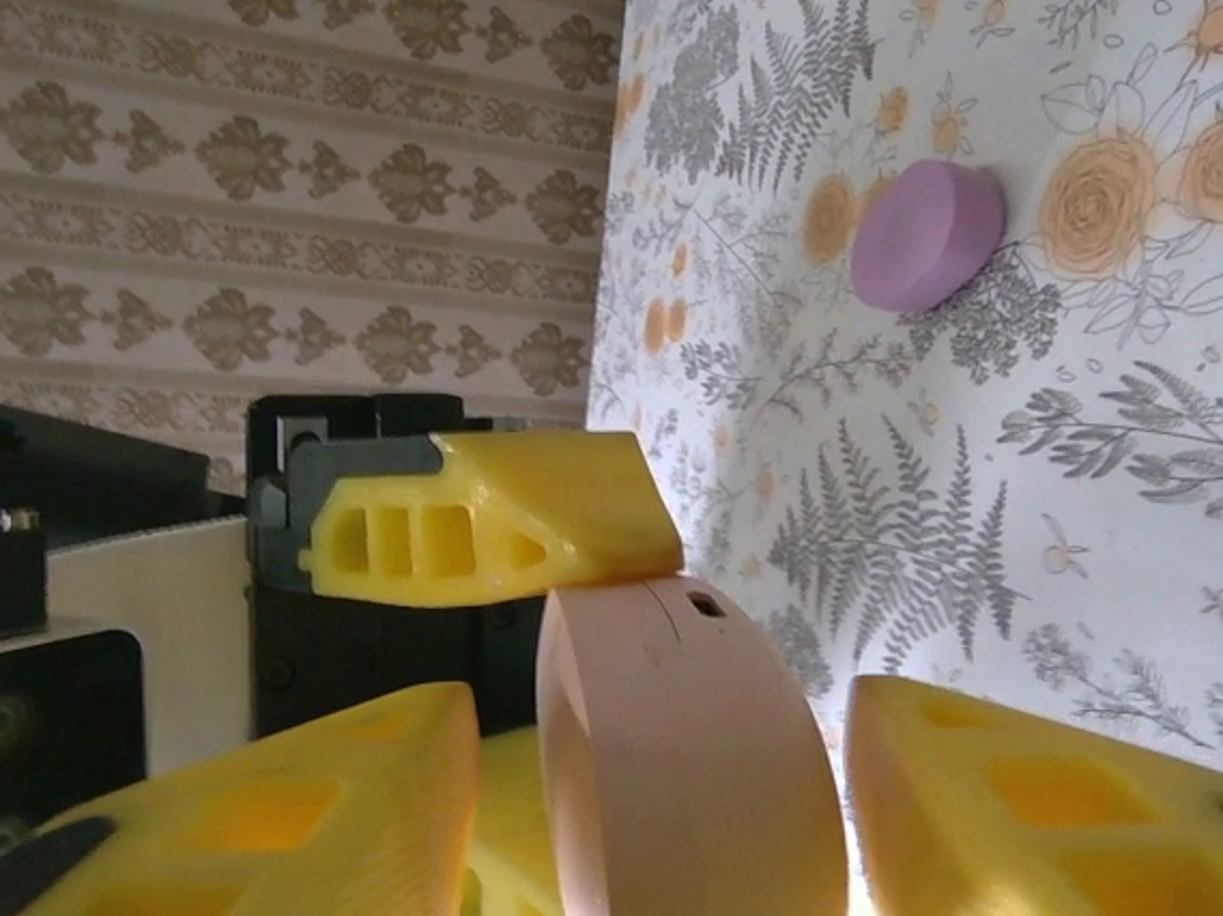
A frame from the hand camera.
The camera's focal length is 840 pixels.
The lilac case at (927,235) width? Roughly 6.1 cm.
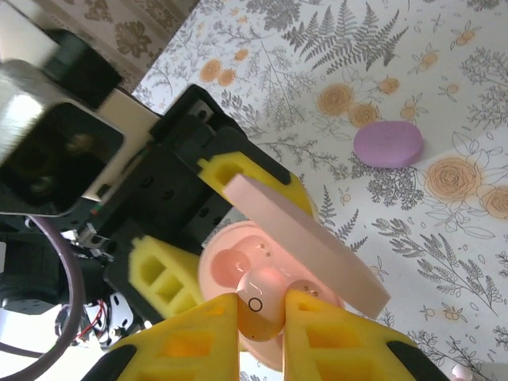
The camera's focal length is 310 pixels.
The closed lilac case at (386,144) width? Roughly 5.9 cm.
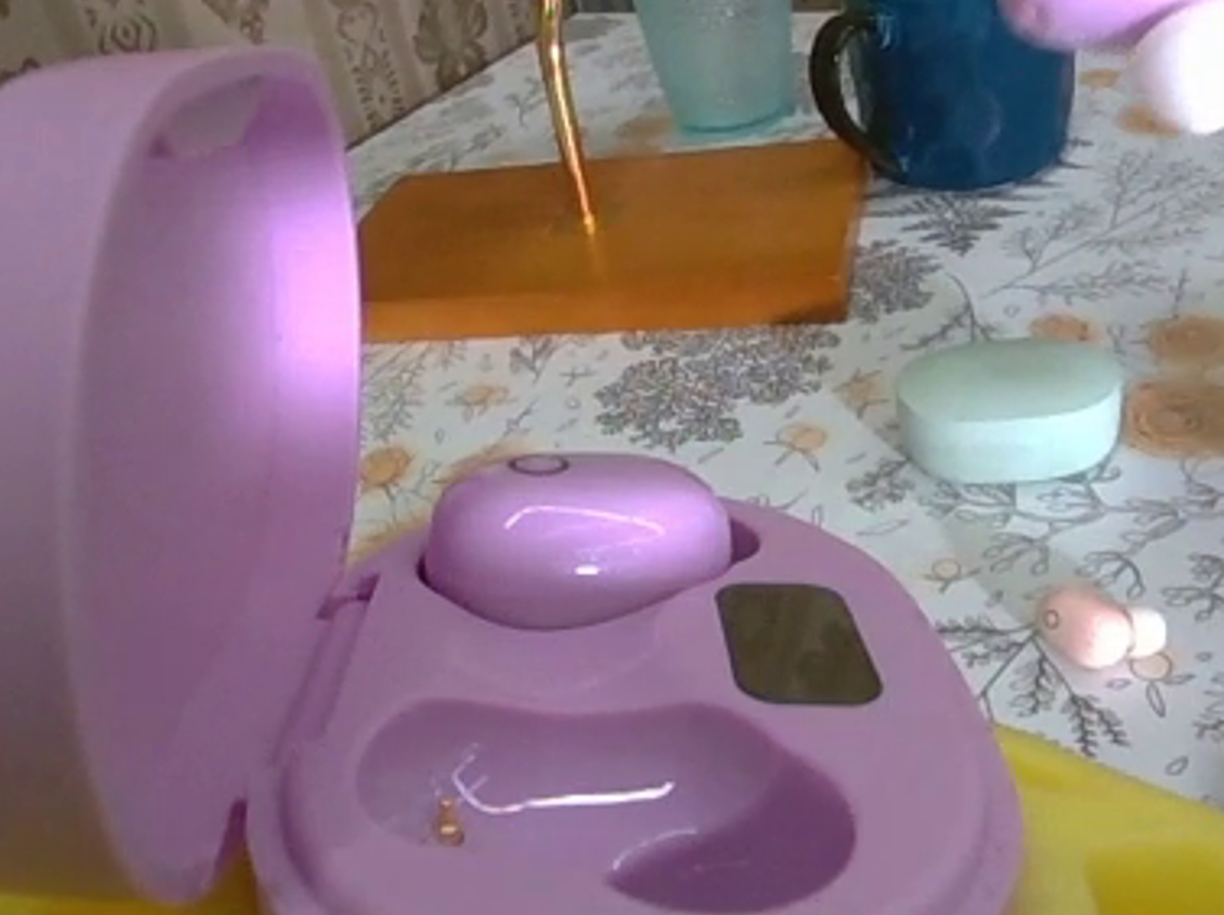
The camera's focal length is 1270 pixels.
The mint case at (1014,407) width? Roughly 5.7 cm.
